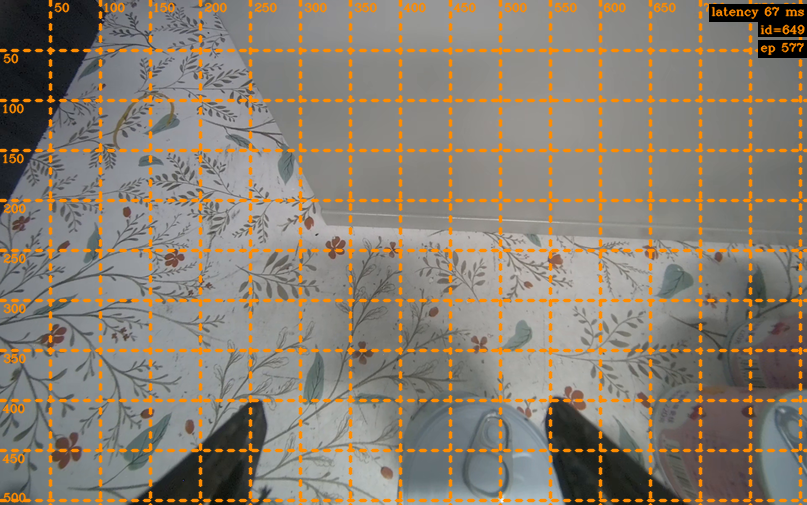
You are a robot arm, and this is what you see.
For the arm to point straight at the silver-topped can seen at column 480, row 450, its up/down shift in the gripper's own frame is 0.05 m down.
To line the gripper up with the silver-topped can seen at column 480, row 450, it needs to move 0.04 m to the right.
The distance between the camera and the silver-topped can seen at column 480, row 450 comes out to 0.13 m.
